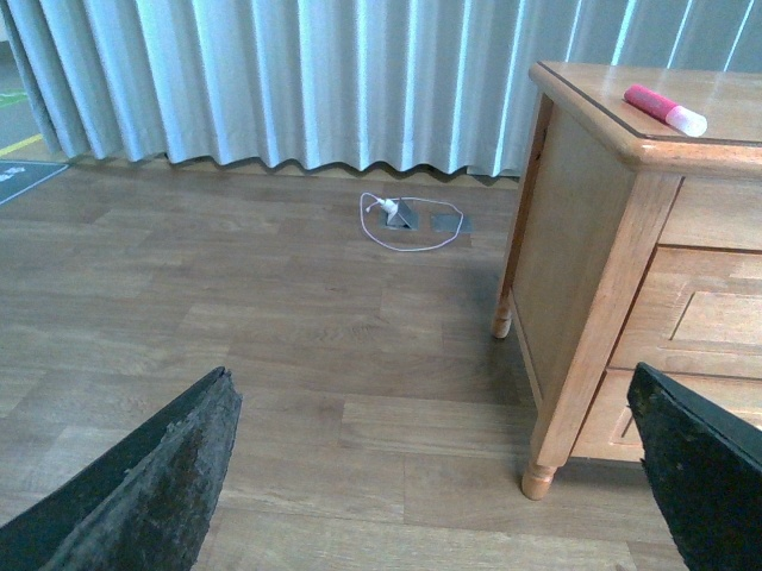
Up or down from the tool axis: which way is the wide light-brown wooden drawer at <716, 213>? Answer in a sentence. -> For pointing at the wide light-brown wooden drawer at <716, 213>, the required vertical shift in the tool frame is down.
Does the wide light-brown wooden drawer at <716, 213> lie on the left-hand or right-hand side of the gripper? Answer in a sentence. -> The lateral correction needed for the wide light-brown wooden drawer at <716, 213> is to the right.
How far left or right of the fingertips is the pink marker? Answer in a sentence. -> The side offset from the fingertips to the pink marker works out to 0.235 metres right.
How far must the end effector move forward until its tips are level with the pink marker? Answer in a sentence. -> Depth-wise, along the approach, the pink marker lies in front of the fingers by 0.307 metres.
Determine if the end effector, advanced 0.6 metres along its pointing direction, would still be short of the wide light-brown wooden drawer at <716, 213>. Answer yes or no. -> no
